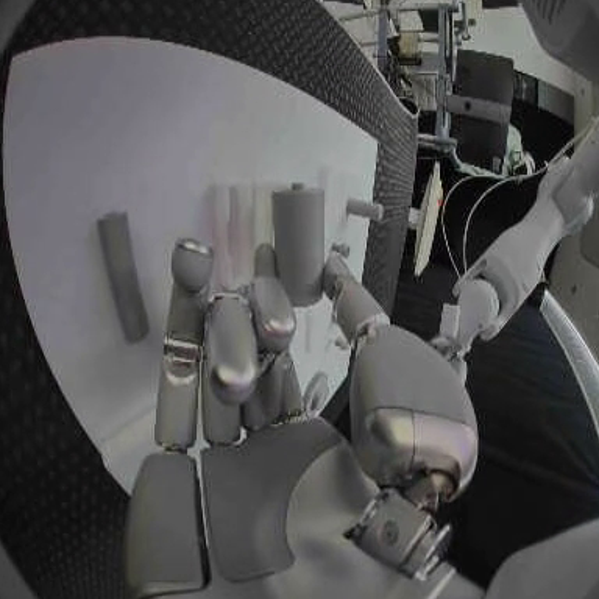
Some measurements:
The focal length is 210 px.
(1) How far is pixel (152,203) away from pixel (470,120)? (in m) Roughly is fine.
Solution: 1.38
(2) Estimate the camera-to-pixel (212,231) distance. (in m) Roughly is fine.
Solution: 0.12
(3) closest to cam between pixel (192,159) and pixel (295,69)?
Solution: pixel (192,159)
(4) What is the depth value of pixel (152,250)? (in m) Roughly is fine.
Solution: 0.10
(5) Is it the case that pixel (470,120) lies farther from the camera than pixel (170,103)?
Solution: Yes
